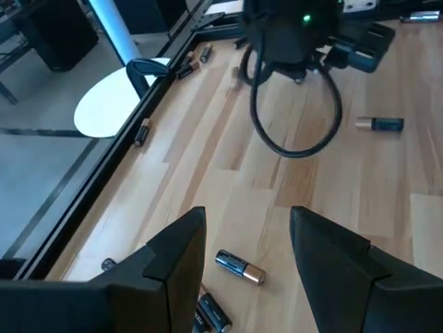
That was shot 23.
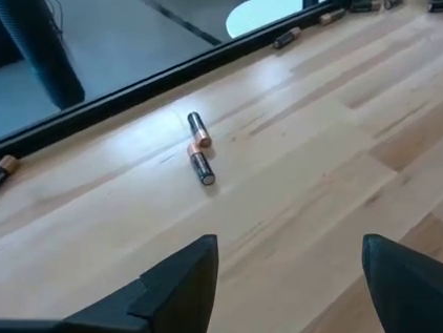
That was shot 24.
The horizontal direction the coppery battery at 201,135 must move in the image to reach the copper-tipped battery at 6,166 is left.
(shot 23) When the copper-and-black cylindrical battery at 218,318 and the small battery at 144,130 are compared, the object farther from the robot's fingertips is the small battery.
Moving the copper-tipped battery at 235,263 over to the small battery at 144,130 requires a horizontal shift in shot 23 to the left.
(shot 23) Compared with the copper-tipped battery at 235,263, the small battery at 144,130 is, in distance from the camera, farther.
